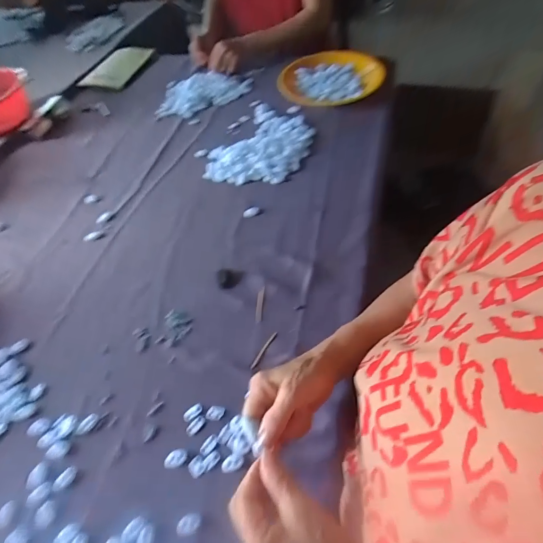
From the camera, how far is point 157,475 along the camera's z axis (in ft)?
1.326

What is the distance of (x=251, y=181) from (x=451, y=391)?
0.554 meters

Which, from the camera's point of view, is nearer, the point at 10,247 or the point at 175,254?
the point at 175,254

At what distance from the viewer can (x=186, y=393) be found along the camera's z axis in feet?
1.488

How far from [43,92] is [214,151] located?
99.7 cm

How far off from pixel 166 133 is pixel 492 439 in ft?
3.133

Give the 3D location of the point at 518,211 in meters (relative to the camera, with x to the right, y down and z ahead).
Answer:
(0.158, -0.038, 0.220)

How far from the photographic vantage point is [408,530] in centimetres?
23.0

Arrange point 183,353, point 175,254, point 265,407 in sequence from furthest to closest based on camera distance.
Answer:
1. point 175,254
2. point 183,353
3. point 265,407

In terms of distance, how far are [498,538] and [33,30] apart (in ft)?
5.298

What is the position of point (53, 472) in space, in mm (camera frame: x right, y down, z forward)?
(-262, 241, 411)

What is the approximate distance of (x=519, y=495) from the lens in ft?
0.553

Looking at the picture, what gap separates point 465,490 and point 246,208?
0.528 meters

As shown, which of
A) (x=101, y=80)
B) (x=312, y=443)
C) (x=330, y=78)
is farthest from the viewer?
(x=101, y=80)

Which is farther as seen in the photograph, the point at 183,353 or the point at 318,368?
the point at 183,353

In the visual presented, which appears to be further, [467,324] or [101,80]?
[101,80]

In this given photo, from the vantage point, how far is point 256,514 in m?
0.292

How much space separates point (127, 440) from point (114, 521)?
0.083 meters

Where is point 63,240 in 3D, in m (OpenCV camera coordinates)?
(-0.400, -0.060, 0.660)

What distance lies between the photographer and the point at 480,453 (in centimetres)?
19.1

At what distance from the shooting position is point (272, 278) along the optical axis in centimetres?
54.6

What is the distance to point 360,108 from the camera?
0.799m

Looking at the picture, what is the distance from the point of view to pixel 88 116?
88.4 centimetres
